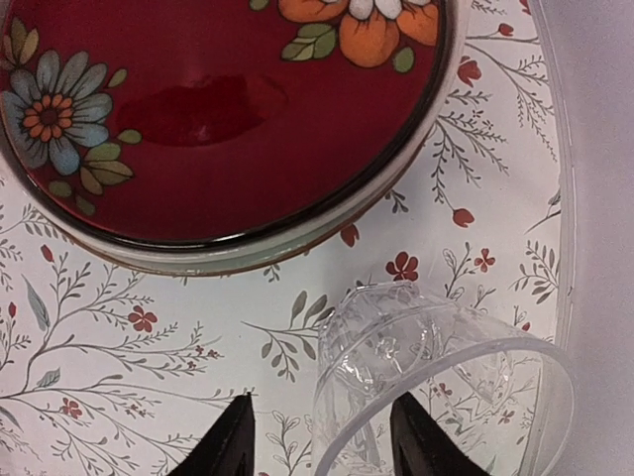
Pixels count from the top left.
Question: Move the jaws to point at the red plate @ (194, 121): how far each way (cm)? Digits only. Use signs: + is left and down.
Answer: +3.9, -7.8

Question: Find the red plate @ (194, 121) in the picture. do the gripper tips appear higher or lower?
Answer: lower

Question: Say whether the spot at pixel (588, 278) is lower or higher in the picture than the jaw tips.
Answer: higher

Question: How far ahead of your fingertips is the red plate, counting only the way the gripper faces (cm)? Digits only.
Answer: 3.8

